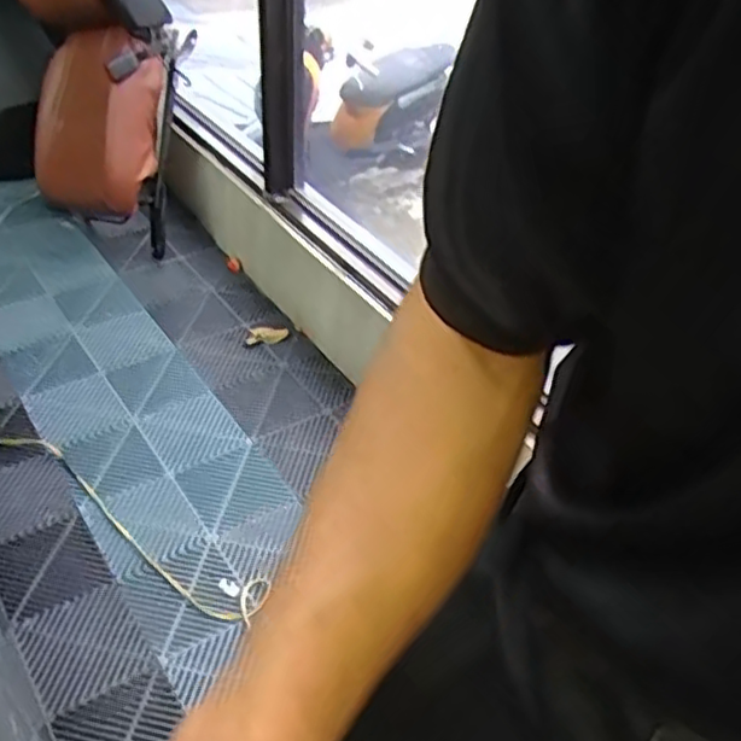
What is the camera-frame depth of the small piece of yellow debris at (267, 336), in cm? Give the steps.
Edge pixels: (245, 337), (290, 333)
True size across the line of sight ≈ 11.2 cm
Size in the image = √((290 − 245)² + (337 − 333)²) = 45 px
Focal length ≈ 790 px
Distance = focal length × true size ÷ size in the image = 790 × 11.2 ÷ 45 = 196.6 cm
